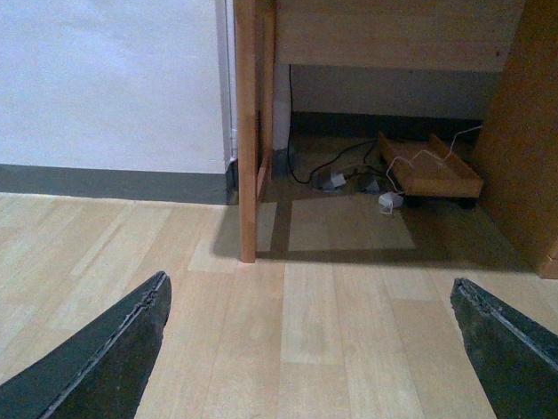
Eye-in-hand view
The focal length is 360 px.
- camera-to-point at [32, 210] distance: 1039mm
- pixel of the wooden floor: [333, 333]
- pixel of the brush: not in frame
